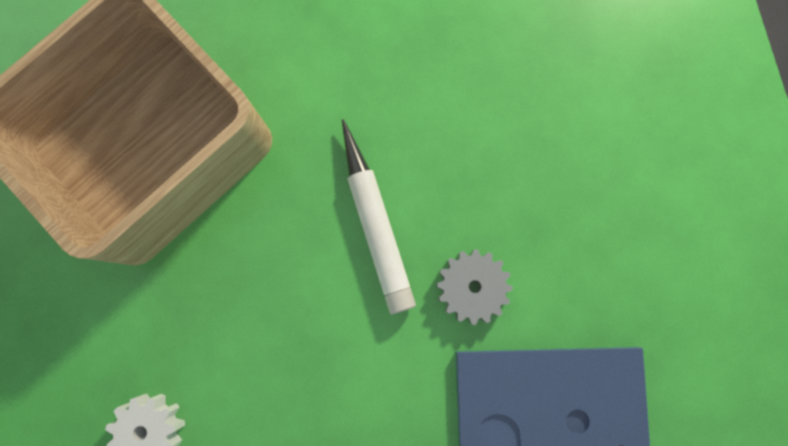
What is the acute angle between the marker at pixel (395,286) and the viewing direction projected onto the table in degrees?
19
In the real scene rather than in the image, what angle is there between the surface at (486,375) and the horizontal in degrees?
0
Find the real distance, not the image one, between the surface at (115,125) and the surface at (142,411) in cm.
19.9
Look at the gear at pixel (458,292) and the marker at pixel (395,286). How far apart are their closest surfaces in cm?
1.6
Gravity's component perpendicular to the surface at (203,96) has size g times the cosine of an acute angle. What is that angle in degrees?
0
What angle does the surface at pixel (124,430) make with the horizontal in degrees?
0
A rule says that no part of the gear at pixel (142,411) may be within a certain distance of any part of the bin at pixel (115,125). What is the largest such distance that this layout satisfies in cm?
8.8
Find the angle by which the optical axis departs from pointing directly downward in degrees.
7
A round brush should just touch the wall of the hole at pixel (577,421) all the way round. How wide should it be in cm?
1.6
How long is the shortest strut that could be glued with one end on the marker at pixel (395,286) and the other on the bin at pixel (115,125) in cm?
5.1
